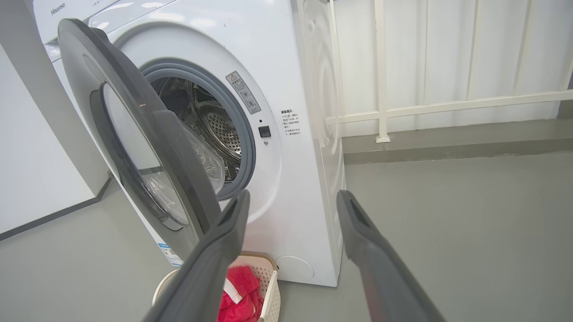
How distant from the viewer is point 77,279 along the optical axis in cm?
78.4

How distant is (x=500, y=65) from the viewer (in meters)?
0.933

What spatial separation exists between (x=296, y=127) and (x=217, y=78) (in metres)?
0.172

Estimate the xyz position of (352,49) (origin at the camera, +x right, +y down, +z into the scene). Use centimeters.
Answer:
(31.1, -53.2, 103.4)

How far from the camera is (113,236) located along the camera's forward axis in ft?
3.301

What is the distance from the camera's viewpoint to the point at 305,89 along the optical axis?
0.370 m

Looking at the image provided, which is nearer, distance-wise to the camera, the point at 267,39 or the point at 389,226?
the point at 267,39

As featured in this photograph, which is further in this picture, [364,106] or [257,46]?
[364,106]

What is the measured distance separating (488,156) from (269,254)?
1.079 m

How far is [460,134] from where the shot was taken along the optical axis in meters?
1.060

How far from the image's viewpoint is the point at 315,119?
41.7cm

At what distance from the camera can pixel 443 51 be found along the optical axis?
97.0 centimetres

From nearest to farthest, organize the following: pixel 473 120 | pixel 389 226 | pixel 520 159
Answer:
1. pixel 389 226
2. pixel 520 159
3. pixel 473 120

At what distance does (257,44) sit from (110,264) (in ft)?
3.320

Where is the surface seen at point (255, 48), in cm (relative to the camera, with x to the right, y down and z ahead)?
(-5.2, -18.3, 35.2)

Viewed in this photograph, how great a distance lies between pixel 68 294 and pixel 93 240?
0.332 metres

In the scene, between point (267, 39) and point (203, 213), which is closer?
point (203, 213)

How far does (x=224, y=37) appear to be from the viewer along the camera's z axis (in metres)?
0.358

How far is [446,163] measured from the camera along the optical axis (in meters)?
1.003

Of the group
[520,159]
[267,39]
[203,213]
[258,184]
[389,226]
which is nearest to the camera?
[203,213]

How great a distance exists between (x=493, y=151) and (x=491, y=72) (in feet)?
1.186

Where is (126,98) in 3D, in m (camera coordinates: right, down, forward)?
(-0.170, -0.066, 0.225)

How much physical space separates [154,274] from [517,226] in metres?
1.158
